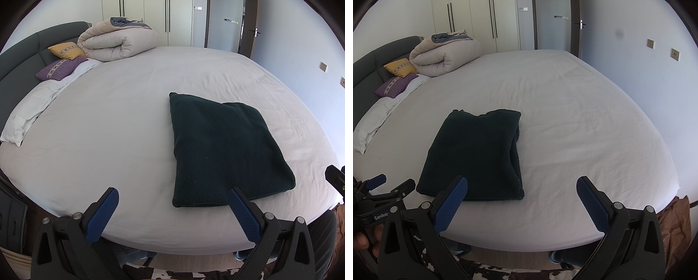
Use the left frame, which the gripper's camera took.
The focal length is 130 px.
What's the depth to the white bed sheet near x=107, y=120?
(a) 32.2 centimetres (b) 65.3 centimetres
(a) 32.2 centimetres
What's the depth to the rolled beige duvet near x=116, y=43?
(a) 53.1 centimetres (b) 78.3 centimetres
(b) 78.3 centimetres
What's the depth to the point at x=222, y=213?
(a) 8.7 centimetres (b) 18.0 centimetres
(b) 18.0 centimetres
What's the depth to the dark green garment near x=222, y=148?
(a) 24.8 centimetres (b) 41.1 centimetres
(a) 24.8 centimetres
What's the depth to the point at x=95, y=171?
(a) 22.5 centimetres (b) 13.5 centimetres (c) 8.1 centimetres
(a) 22.5 centimetres
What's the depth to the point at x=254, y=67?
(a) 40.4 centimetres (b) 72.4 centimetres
(b) 72.4 centimetres
